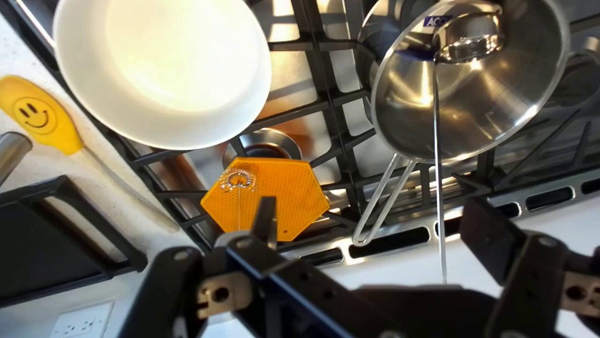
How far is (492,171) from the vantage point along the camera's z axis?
0.56m

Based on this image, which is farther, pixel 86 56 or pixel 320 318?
pixel 86 56

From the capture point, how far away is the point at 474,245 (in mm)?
150

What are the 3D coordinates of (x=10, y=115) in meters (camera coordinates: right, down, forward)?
(-0.361, -0.067, 0.426)

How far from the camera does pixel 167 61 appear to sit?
1.187 ft

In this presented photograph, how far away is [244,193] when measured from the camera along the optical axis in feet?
1.63

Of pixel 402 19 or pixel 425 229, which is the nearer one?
pixel 402 19

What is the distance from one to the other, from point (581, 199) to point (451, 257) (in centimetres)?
22.8

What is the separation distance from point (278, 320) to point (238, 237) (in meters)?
0.03

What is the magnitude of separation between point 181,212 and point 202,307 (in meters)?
0.44

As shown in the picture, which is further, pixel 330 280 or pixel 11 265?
pixel 11 265

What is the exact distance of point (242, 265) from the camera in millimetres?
105

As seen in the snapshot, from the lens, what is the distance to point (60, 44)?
0.28 metres

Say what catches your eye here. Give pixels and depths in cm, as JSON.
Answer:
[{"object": "orange hexagonal mat", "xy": [292, 189], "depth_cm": 50.7}]

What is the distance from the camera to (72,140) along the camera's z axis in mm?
451

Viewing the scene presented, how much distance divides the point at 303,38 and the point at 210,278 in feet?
1.06

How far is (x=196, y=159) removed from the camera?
1.659ft

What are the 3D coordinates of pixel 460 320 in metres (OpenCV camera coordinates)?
(0.039, 0.037, 0.084)
